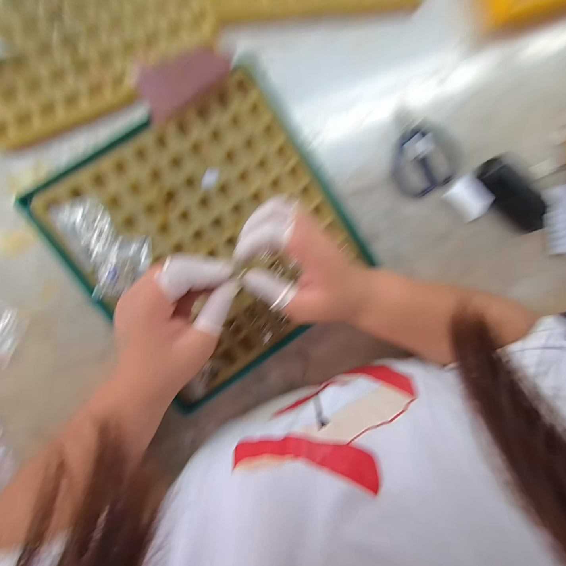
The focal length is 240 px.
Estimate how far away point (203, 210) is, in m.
0.24
